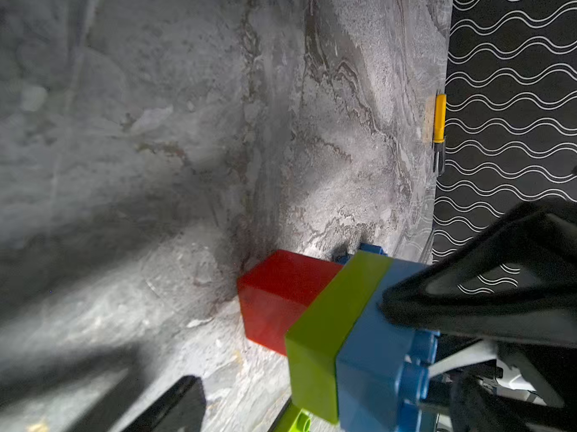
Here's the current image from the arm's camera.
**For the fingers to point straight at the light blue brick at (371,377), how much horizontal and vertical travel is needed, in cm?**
1.3 cm right, 1.1 cm up

